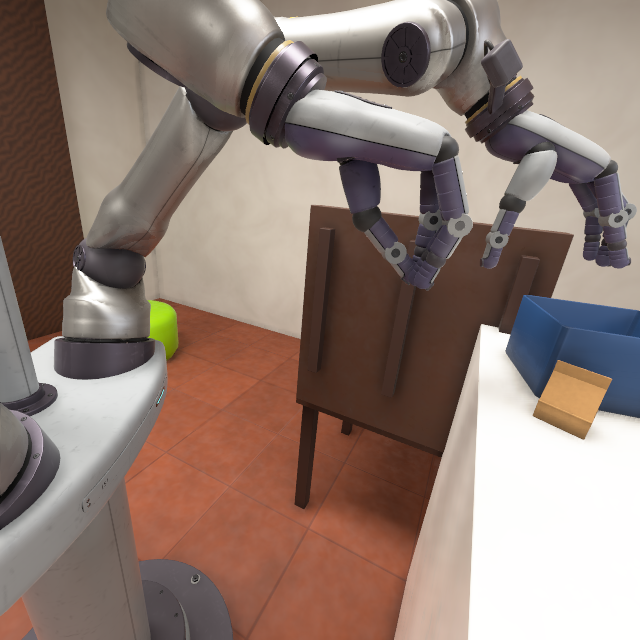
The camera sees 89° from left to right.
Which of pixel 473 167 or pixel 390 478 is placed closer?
pixel 390 478

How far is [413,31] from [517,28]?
6.560 feet

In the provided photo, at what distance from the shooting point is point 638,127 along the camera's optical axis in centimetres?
151.7

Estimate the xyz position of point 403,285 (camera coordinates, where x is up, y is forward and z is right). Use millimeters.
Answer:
(79, 750, 192)

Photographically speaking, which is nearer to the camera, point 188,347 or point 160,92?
point 188,347

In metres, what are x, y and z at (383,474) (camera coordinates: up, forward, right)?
(-0.689, 1.455, 0.283)

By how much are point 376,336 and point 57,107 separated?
8.725 ft

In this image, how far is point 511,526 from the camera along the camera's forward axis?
0.267 meters

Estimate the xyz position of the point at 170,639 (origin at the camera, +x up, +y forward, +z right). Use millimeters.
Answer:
(-746, 762, -349)

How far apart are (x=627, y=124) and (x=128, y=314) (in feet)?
7.266

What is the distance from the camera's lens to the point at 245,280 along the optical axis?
9.130 ft

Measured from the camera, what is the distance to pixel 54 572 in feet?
1.627

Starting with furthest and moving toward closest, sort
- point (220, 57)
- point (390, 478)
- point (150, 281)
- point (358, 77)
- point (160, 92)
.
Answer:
point (150, 281)
point (160, 92)
point (390, 478)
point (358, 77)
point (220, 57)

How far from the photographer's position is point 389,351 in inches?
32.01

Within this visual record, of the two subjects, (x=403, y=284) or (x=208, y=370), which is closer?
(x=403, y=284)

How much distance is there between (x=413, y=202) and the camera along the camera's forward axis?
203.0 cm

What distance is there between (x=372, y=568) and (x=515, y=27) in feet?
8.027

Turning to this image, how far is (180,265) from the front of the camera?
3067 mm

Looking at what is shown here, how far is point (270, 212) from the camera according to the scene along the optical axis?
248.8cm

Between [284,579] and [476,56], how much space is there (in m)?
1.310

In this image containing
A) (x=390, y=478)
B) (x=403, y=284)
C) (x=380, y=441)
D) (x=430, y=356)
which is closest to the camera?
(x=403, y=284)

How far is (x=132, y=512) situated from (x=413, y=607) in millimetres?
1056

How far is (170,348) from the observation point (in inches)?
85.04
